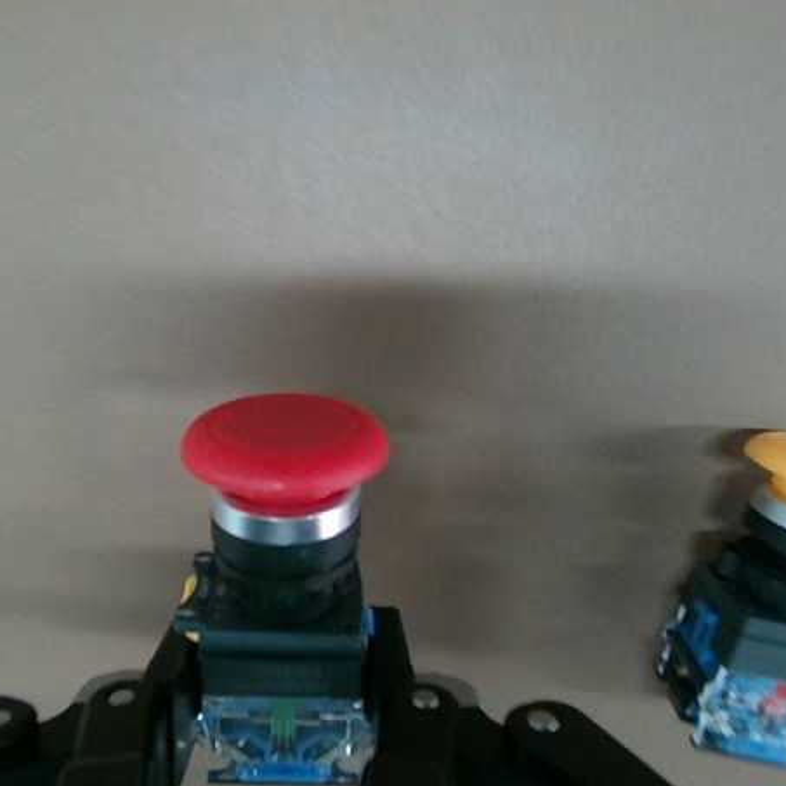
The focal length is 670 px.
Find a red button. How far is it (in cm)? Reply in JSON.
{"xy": [288, 448], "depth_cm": 12.5}
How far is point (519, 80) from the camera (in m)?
0.16
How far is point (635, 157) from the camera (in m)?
0.16
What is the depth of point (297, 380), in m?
0.18
